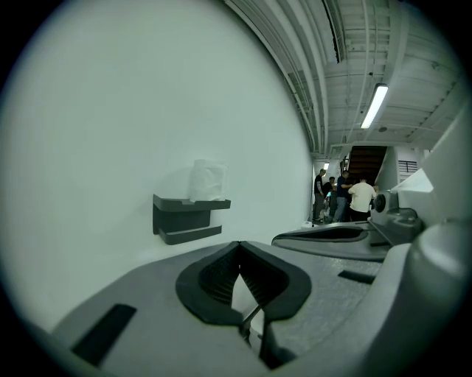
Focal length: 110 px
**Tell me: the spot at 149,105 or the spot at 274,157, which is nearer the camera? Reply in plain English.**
The spot at 149,105, by the look of it.

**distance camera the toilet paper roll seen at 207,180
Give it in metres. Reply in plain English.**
0.243 m.

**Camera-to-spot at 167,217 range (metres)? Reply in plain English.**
Somewhere near 0.240 m.

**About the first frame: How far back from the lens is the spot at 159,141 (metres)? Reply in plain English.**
It's roughly 0.220 m from the lens.

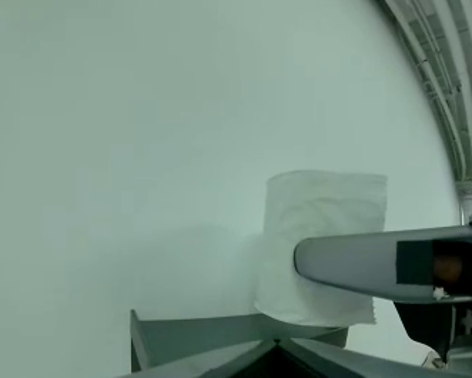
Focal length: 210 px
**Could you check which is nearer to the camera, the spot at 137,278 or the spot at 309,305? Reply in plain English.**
The spot at 309,305, it seems.

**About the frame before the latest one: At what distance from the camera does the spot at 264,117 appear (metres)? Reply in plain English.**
Looks like 0.626 m.

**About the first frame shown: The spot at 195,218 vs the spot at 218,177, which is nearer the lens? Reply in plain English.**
The spot at 218,177 is nearer.

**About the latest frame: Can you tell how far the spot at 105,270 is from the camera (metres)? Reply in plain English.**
The camera is 0.148 m from the spot at 105,270.

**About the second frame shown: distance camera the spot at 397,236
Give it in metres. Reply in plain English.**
0.074 m or so.

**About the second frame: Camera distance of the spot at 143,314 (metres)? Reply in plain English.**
Maybe 0.152 m.

